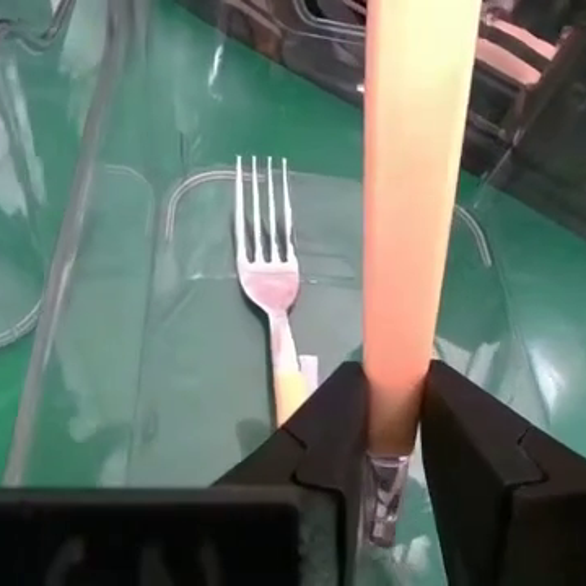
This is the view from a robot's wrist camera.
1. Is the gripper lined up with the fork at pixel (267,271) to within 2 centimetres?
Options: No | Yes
No
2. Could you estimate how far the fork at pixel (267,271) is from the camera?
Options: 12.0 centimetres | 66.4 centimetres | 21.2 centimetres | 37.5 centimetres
21.2 centimetres
